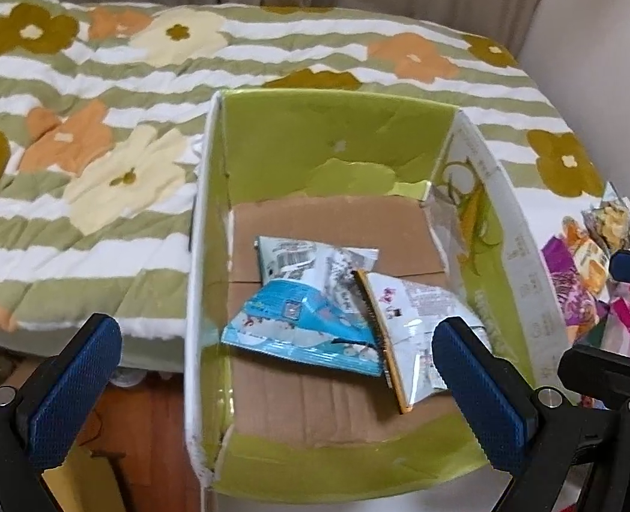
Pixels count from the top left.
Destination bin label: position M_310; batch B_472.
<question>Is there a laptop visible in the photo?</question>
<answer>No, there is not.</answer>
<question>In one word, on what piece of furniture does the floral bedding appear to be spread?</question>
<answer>Bed</answer>
<question>So how far away from us is the open green-lined cardboard box near 507,255 in this picture (metres)? Round it. Return JSON.</question>
<answer>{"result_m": 0.28}</answer>
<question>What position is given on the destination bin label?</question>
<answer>The position given on the label is M_310.</answer>
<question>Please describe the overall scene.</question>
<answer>An open box with a yellow-green interior holds two snack-style packets, one blue and white and one mostly white. Behind it is a striped quilt with large flowers, and more colourful packets lie to the right. Dark gripper fingers with blue pads reach in from the lower part of the view.</answer>
<question>what depth is the white snack bag near 417,326 at
I need it in metres. Round it. Return JSON.</question>
<answer>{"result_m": 0.27}</answer>
